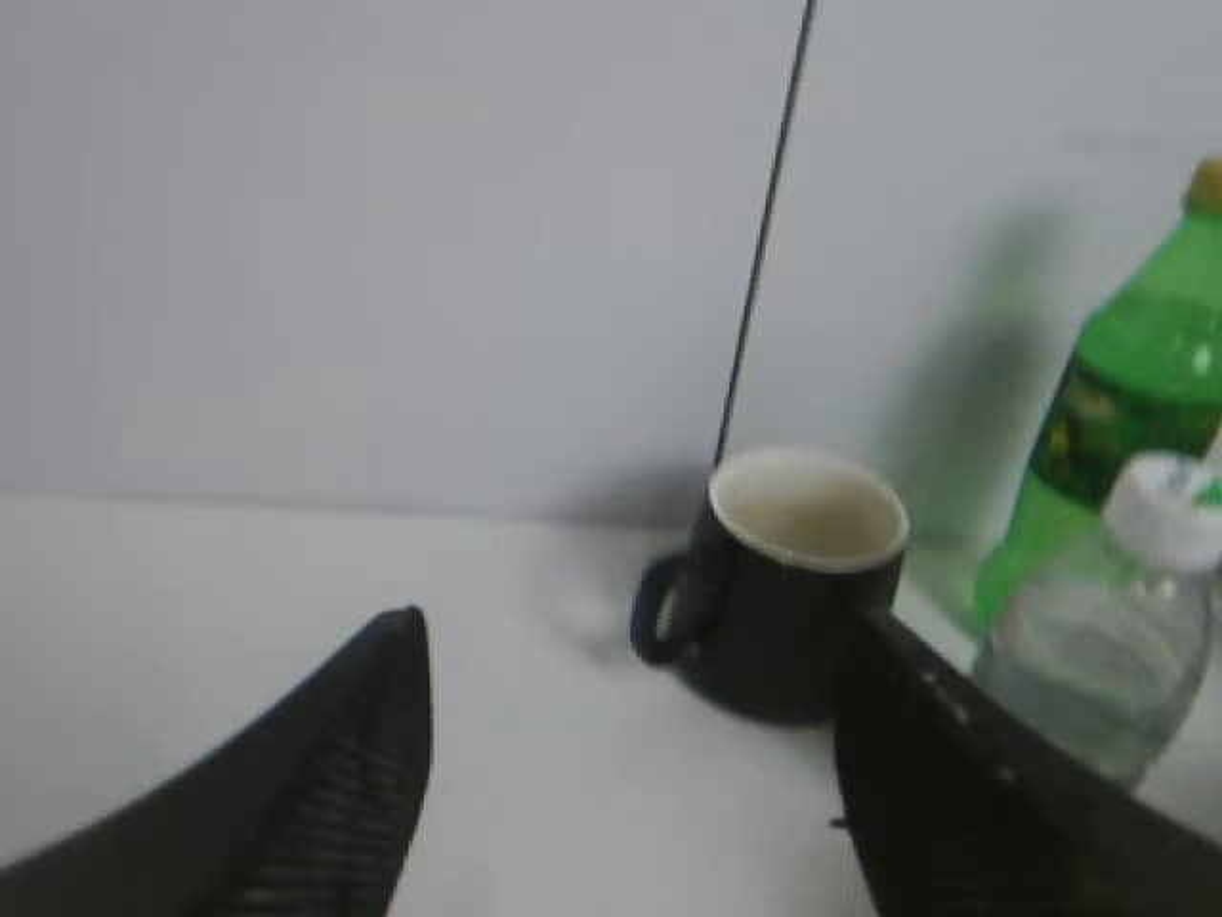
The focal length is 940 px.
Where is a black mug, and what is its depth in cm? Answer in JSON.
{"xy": [783, 583], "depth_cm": 34.3}
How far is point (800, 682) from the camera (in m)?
0.367
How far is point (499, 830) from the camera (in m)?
0.324
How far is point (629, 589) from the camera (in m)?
0.437
